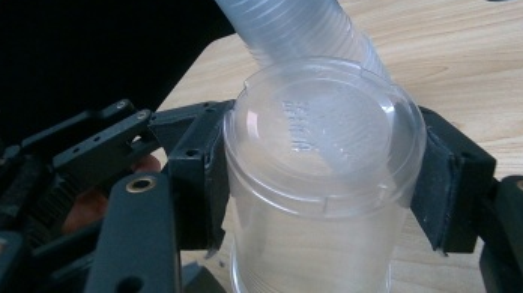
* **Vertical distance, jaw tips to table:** 0.13 meters
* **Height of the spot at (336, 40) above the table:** 0.11 meters
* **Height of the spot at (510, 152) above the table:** 0.00 meters
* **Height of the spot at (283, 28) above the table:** 0.14 meters
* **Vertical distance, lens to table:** 0.20 meters
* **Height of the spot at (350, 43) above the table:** 0.11 meters
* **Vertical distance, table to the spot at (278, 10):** 0.15 meters
